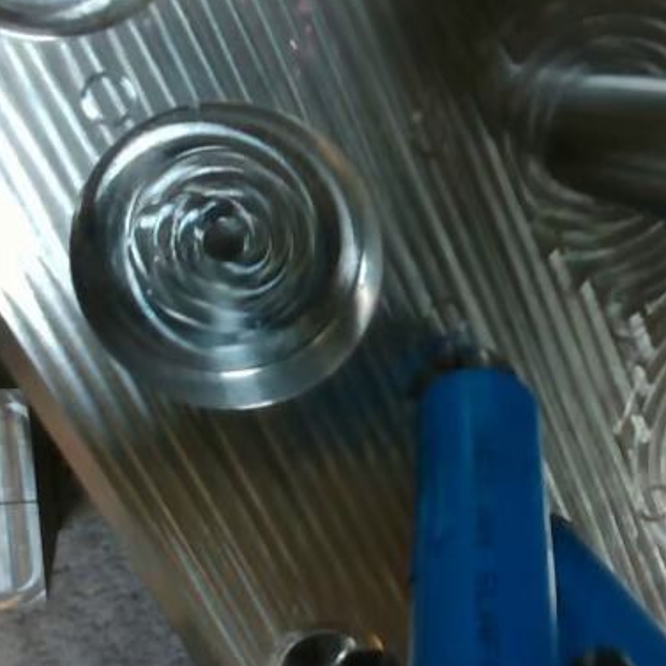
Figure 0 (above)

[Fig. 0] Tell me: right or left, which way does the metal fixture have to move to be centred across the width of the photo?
right
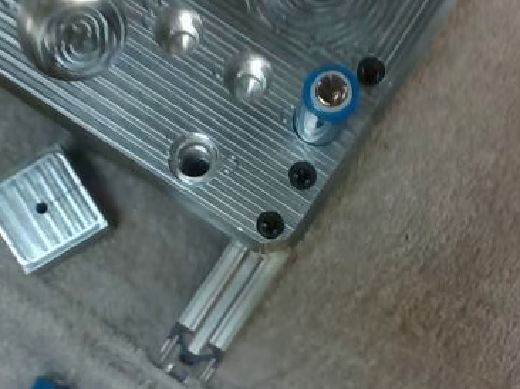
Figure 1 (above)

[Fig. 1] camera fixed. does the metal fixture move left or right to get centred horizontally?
right
